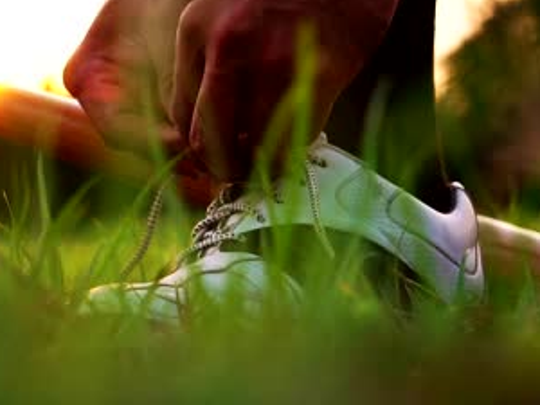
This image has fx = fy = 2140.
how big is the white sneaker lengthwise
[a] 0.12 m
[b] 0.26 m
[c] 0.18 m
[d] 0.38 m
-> [b]
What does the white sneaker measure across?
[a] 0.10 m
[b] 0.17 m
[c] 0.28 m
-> [a]
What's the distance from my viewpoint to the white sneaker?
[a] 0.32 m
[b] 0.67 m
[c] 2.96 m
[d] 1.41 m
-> [d]
